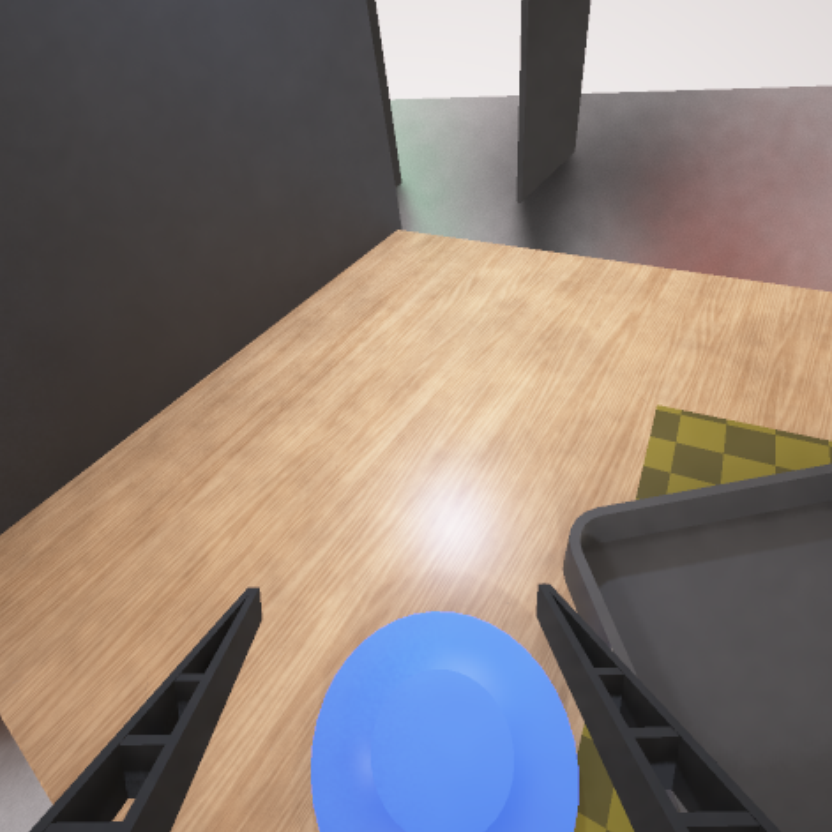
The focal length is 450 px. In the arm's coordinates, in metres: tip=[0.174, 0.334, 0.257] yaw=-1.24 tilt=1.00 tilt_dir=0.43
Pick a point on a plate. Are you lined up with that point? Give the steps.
Plate: at (444, 741)
Spot straight below the gripper: (457, 749)
Gap right in the picture ≈ -0.007 m
Gap up in the picture ≈ 0.004 m
Picture right, in the arm's axes = (cos(yaw), sin(yaw)) = (cos(-1.24), sin(-1.24)) = (0.325, -0.946)
Picture up, in the arm's axes = (-sin(yaw), cos(yaw)) = (0.946, 0.325)
Move = gap right × picture right + gap up × picture up = -0.007 × (0.325, -0.946) + 0.004 × (0.946, 0.325) = (0.002, 0.008) m
Target = tip + move = (0.174, 0.334) + (0.002, 0.008) = (0.176, 0.342) m
Distance to move = √(0.002² + 0.008²) = 0.008 m
Lined up (within 0.02 m)? 0.008 < 0.02, so yes
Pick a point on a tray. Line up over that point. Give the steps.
Tray: at (801, 638)
Spot straight below the gripper: (457, 749)
Gap right in the picture ≈ 0.216 m
Gap up in the picture ≈ 0.047 m
Picture right, in the arm's axes = (cos(yaw), sin(yaw)) = (cos(-1.24), sin(-1.24)) = (0.325, -0.946)
Picture up, in the arm's axes = (-sin(yaw), cos(yaw)) = (0.946, 0.325)
Move = gap right × picture right + gap up × picture up = 0.216 × (0.325, -0.946) + 0.047 × (0.946, 0.325) = (0.115, -0.189) m
Target = tip + move = (0.174, 0.334) + (0.115, -0.189) = (0.289, 0.145) m
Distance to move = √(0.115² + (-0.189)²) = 0.221 m
Already lined up (within 0.02 m)? 0.221 ≥ 0.02, so no
